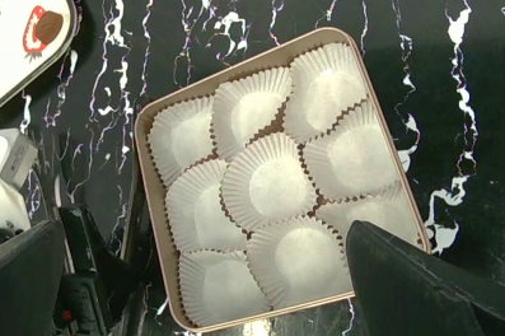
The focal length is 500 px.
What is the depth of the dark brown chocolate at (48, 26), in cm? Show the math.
Real size ≈ 3.5 cm
Endpoints: (41, 41), (55, 13)
Size in pixels = √((55 - 41)² + (41 - 13)²) = 31 px
Distance from the camera = focal length × real size / size in pixels = 500 × 3.5 / 31 = 56.5 cm
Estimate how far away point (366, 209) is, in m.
0.35
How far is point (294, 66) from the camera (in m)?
0.39
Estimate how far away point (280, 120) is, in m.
0.39
